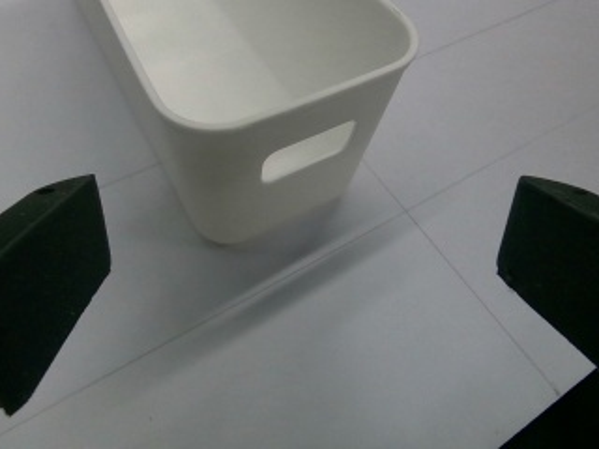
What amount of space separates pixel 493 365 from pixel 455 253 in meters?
0.06

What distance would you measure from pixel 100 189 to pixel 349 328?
145 mm

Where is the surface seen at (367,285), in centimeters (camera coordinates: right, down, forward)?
(3.3, 3.0, 20.0)

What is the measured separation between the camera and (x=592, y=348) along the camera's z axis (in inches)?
2.93

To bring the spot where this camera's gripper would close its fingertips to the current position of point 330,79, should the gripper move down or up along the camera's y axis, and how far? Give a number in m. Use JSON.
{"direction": "up", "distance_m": 0.069}

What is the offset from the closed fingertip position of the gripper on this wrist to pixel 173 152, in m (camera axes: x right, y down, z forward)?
(-0.043, -0.021, 0.033)

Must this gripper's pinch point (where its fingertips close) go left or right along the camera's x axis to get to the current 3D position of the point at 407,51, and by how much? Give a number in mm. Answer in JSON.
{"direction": "right", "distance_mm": 39}

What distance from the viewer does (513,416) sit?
0.585ft

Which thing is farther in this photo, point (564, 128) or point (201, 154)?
point (564, 128)

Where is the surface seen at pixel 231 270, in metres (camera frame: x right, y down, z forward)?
(-0.033, 0.022, 0.197)

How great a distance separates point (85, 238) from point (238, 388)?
0.373ft

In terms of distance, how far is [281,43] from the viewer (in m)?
0.24

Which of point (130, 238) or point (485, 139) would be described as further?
point (485, 139)

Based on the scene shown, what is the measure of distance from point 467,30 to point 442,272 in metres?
0.20

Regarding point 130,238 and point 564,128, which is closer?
point 130,238

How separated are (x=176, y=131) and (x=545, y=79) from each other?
0.27m

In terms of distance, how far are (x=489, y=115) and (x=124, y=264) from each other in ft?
0.77

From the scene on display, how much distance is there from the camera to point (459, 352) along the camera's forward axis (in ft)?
0.62

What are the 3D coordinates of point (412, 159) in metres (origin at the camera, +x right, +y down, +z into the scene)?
(0.066, -0.038, 0.242)

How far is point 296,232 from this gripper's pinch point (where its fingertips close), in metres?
0.10

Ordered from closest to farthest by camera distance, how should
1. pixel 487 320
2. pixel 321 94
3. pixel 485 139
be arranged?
pixel 321 94, pixel 487 320, pixel 485 139

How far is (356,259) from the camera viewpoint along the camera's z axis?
0.678 ft

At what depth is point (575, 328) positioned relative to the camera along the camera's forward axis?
7.8 cm

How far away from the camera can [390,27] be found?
15.6cm

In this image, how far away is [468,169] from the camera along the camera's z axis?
0.24 meters

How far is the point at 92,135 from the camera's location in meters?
0.23

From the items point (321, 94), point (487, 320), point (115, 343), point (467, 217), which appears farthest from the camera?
point (467, 217)
